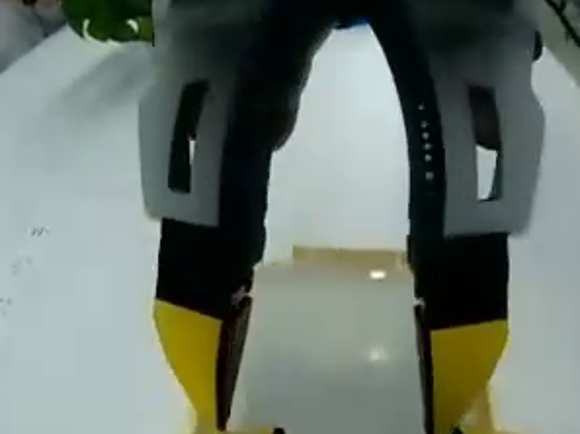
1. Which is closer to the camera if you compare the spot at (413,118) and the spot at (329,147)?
spot at (413,118)
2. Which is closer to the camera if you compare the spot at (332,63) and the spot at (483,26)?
spot at (483,26)
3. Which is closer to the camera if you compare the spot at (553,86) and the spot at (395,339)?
spot at (395,339)
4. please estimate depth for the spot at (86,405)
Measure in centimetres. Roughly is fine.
22
